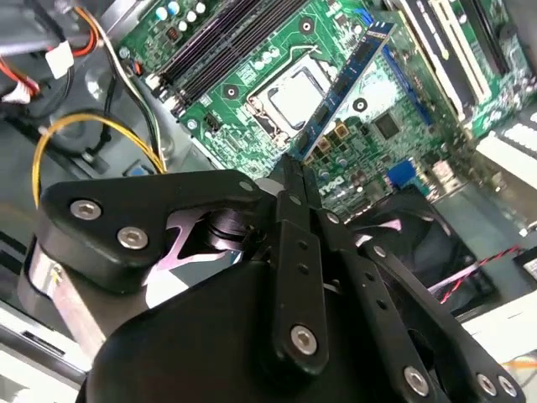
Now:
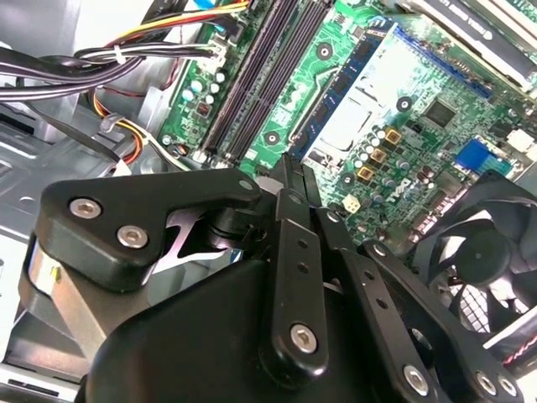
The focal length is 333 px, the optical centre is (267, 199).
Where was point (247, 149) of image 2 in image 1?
[203, 93]
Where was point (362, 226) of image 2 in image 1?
hidden
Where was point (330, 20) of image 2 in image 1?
out of view
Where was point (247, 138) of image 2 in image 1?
[206, 82]
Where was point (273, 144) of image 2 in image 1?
[230, 99]
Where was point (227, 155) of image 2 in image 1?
[182, 92]
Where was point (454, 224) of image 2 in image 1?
[368, 225]
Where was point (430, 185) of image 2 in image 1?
[359, 189]
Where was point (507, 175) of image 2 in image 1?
[424, 196]
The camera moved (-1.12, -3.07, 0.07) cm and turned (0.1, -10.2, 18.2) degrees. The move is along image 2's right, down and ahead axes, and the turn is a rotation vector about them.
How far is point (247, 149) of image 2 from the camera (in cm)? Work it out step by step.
Same point in image 1: (203, 93)
Lens distortion: small
Corrected for the turn = (203, 93) rotated by (-0.1, 10.2, -18.2) degrees = (233, 112)
Shift in y = 112 - 149 = -37 px
Pixels from centre = 112 - 199 = -87 px
Depth = (focal length * move down - pixels from centre * move ahead) / shift = (333 * (-3.07) - (-87) * 0.07) / (-37) = (-1022.31 - (-6.09)) / (-37) = -1016.22 / (-37) = 27.5 cm
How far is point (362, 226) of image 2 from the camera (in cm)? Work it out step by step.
Same point in image 1: hidden, so can't triangulate
Depth ~ 31.2 cm
